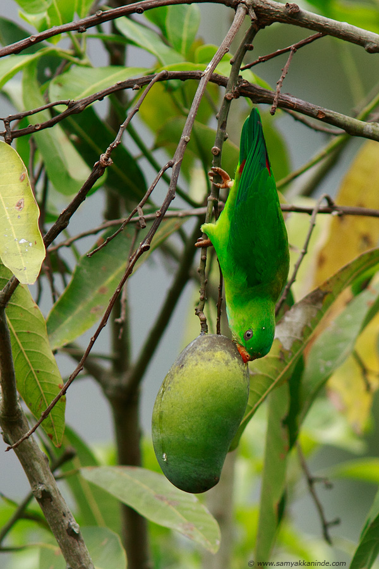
1. Assess if the green leaf at column 273, row 472 is at a larger distance from the camera than the thin twig at column 161, row 213. Yes or no?
yes
2. Estimate depth: the green parrot. Reply in plain English.
51.0 centimetres or so.
3. Compared to the green mango at column 199, row 411, how much farther from the lens is the spot at pixel column 334, row 351? Reply in plain English.
Around 21.7 centimetres, I think.
4. Which object lies further away from the lens, the spot at pixel column 283, row 423 or the spot at pixel column 0, row 205? Reply in plain English.
That would be the spot at pixel column 283, row 423.
